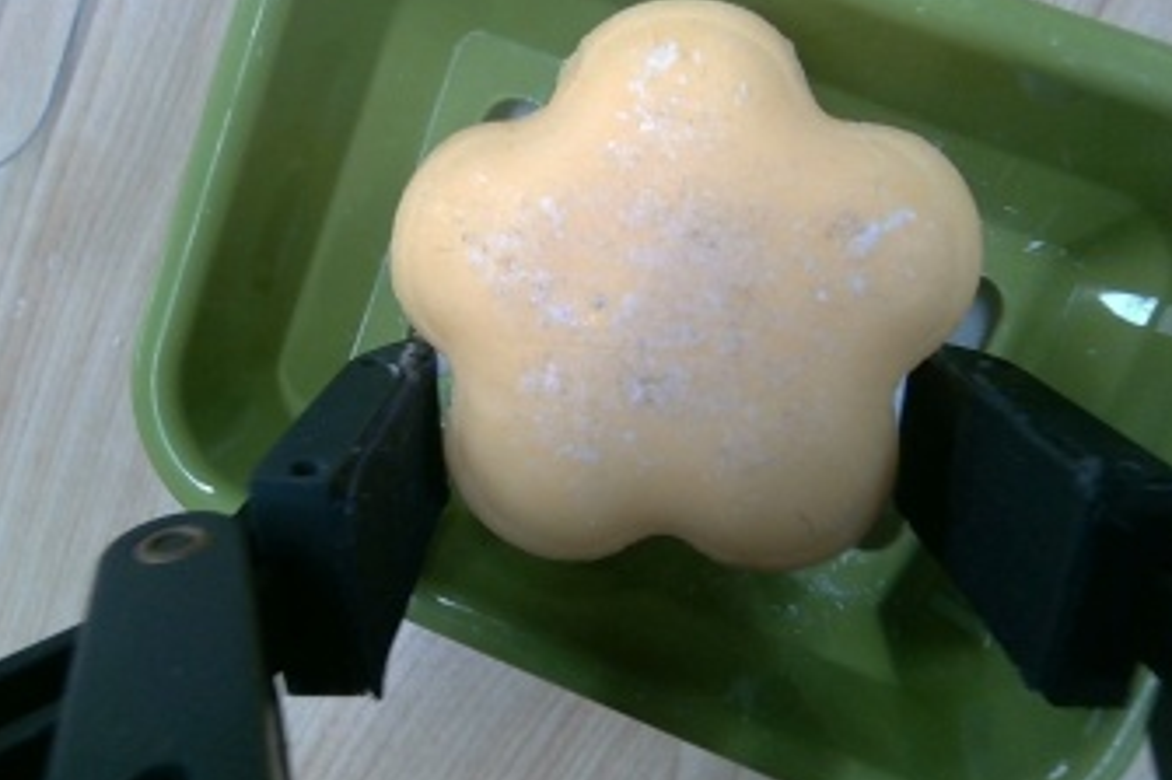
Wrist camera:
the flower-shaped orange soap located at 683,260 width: 0.053 metres
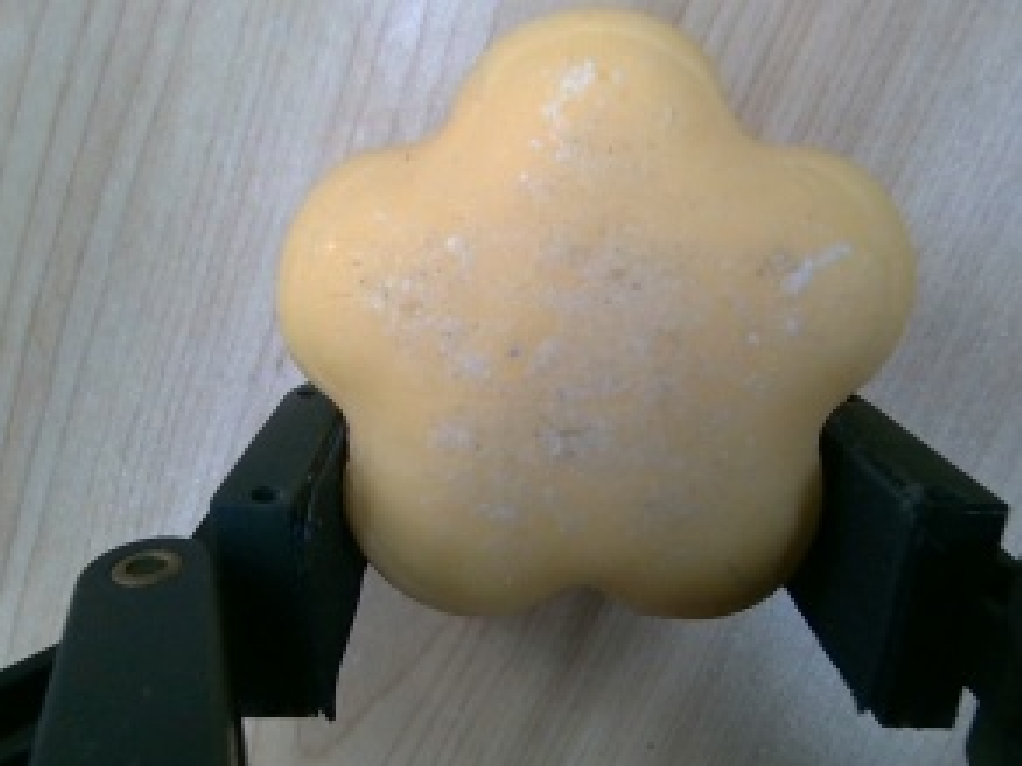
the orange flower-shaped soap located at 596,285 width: 0.055 metres
